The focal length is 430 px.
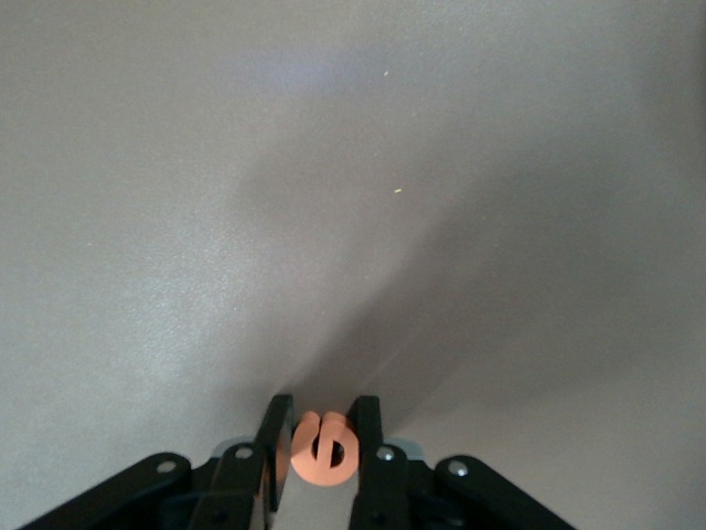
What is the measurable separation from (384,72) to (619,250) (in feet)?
0.35

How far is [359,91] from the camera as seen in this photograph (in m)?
0.15

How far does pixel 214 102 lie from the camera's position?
14.6cm

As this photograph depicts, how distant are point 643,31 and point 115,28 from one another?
7.17 inches

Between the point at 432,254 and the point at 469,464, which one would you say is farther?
the point at 432,254

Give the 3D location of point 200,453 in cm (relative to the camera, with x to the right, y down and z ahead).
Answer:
(-5.8, 7.0, 15.9)

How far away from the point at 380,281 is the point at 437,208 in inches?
1.30

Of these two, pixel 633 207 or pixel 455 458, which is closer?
pixel 455 458

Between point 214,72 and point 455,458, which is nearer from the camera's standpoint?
point 455,458

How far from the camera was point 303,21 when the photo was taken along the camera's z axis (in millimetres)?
145

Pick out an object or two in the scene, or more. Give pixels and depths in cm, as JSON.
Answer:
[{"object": "bare brown table", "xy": [331, 166], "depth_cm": 15.0}]

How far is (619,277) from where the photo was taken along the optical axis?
15.7cm

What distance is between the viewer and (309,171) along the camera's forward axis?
150 mm

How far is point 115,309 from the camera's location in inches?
6.01

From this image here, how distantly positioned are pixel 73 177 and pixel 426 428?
15.6cm

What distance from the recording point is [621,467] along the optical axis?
165 millimetres

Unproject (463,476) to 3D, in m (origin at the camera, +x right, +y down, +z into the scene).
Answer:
(0.027, 0.052, 0.106)

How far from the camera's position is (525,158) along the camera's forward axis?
0.15 m
